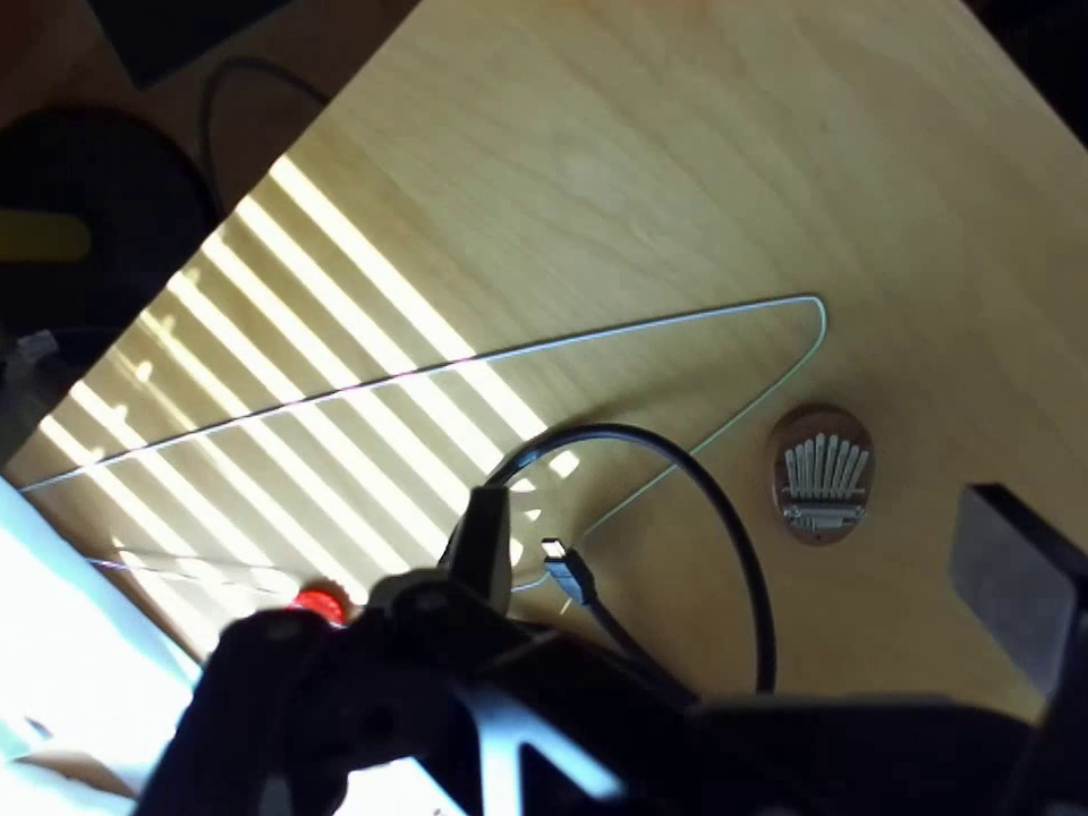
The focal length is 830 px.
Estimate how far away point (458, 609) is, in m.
0.113
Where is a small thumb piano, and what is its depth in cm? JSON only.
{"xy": [821, 476], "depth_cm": 40.3}
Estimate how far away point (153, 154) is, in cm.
109.4
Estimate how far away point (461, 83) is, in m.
0.392
